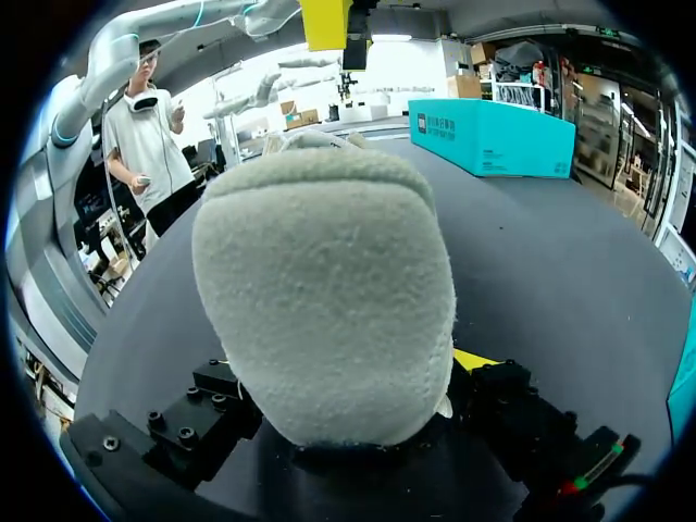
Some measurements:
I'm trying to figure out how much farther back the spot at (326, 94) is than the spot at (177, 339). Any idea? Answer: 279.6 centimetres
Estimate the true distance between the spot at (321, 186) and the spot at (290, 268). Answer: 1.7 centimetres
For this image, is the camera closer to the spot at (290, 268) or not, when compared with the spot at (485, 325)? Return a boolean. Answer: true
